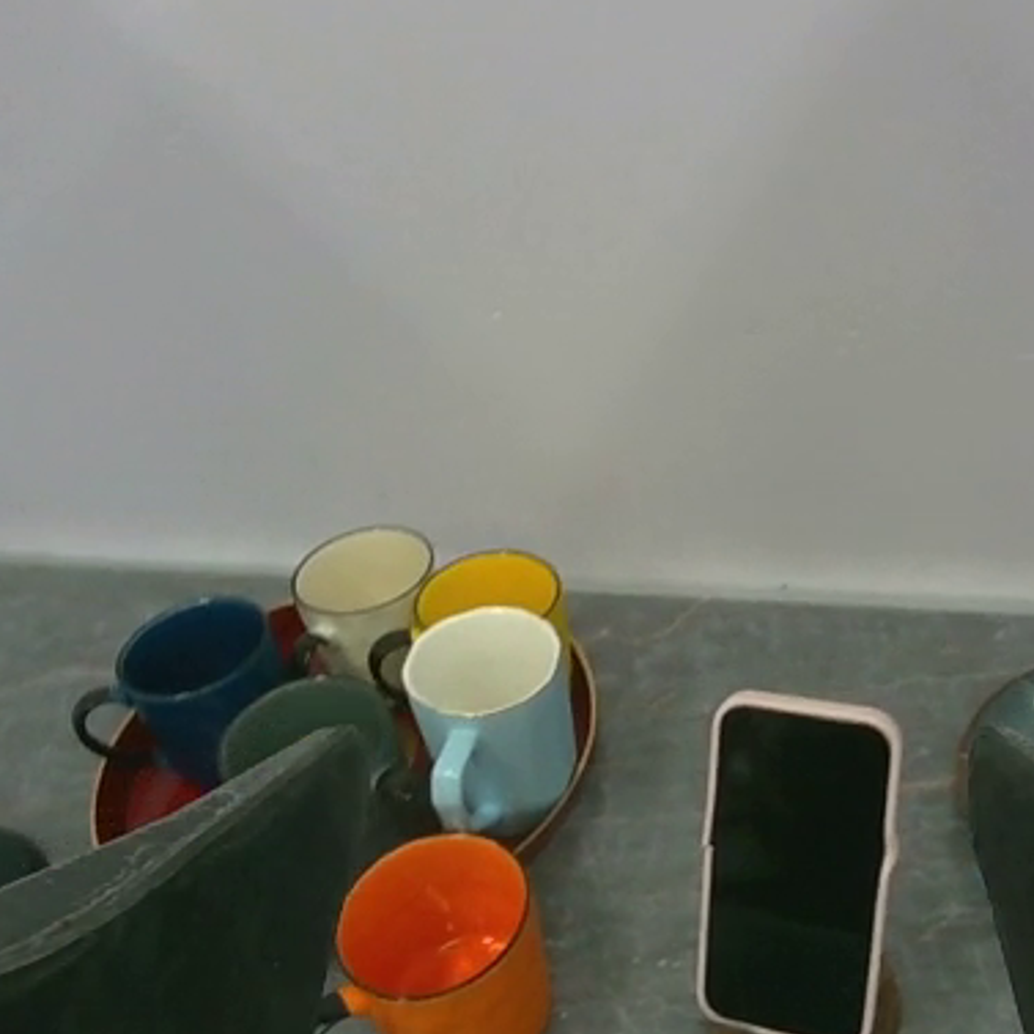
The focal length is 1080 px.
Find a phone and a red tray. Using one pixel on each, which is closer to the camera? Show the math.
Phone: pixel (802, 769), depth ≈ 42.3 cm
Red tray: pixel (138, 794), depth ≈ 64.7 cm
Depths: 42.3 < 64.7
Answer: phone
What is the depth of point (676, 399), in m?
0.710
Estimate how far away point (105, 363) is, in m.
0.768
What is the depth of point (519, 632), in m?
0.570
